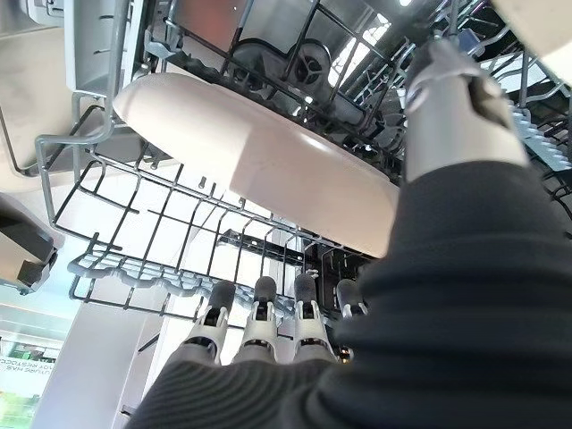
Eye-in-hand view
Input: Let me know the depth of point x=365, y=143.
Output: Around 230 mm
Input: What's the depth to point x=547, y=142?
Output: Around 182 mm
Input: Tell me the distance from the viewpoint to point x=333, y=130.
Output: Around 222 mm
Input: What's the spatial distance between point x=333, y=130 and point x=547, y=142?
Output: Around 141 mm
